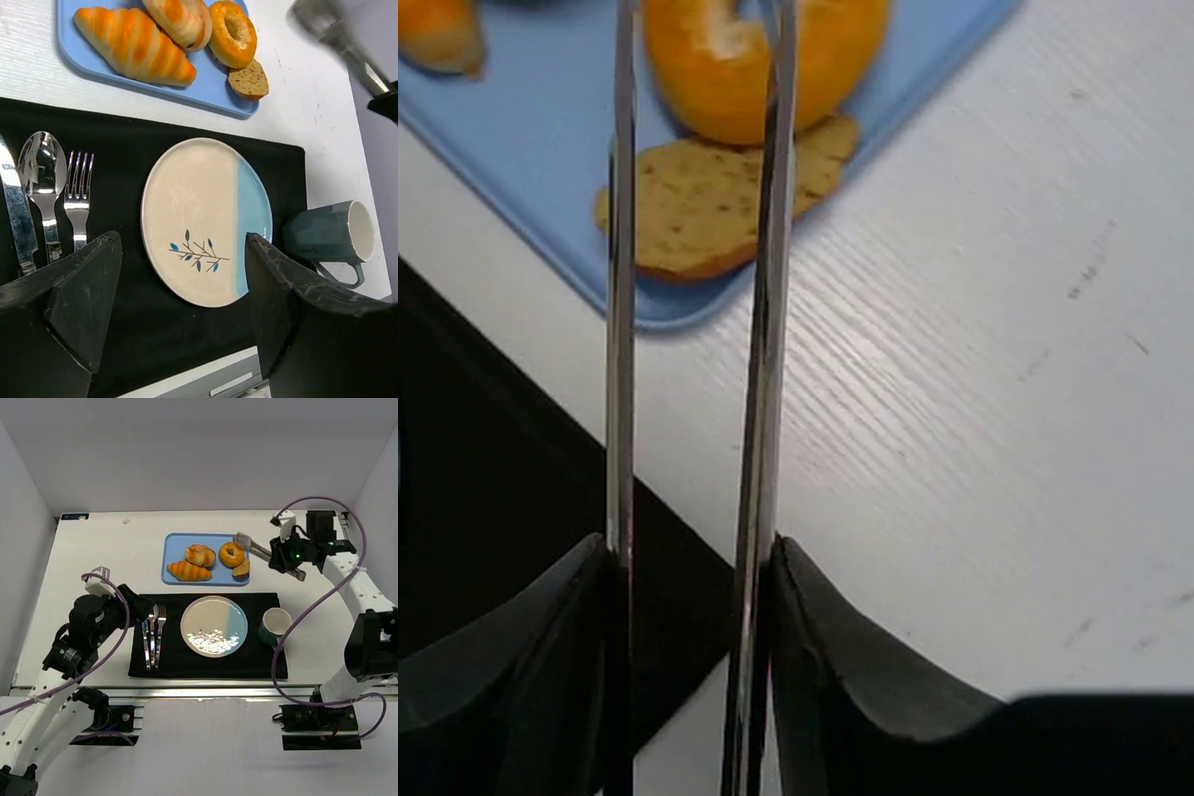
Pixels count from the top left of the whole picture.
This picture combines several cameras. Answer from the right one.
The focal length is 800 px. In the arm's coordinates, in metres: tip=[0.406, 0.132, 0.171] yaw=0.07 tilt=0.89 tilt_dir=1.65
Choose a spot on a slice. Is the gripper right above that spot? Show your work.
Slice: pixel (704, 207)
Going straight down, the gripper lands at: (716, 510)
Offset right in the picture ~ -0.004 m
Offset up in the picture ~ 0.106 m
Picture right, in the arm's axes = (cos(yaw), sin(yaw)) = (cos(0.07), sin(0.07)) = (0.998, 0.070)
Picture up, in the arm's axes = (-sin(yaw), cos(yaw)) = (-0.070, 0.998)
Move = offset right * picture right + offset up * picture up = -0.004 * (0.998, 0.070) + 0.106 * (-0.070, 0.998) = (-0.011, 0.106) m
Goal = tip + move = (0.406, 0.132) + (-0.011, 0.106) = (0.395, 0.238) m
Length of the move = sqrt((-0.011)**2 + 0.106**2) = 0.107 m
Lined up (within 0.02 m)? 0.107 >= 0.02, so no
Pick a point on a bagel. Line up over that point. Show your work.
Bagel: pixel (764, 49)
Going straight down, the gripper lands at: (716, 510)
Offset right in the picture ~ 0.016 m
Offset up in the picture ~ 0.153 m
Picture right, in the arm's axes = (cos(yaw), sin(yaw)) = (cos(0.07), sin(0.07)) = (0.998, 0.070)
Picture up, in the arm's axes = (-sin(yaw), cos(yaw)) = (-0.070, 0.998)
Move = offset right * picture right + offset up * picture up = 0.016 * (0.998, 0.070) + 0.153 * (-0.070, 0.998) = (0.005, 0.154) m
Goal = tip + move = (0.406, 0.132) + (0.005, 0.154) = (0.411, 0.286) m
Length of the move = sqrt(0.005**2 + 0.154**2) = 0.154 m
Lined up before the move (within 0.02 m)? 0.154 >= 0.02, so no
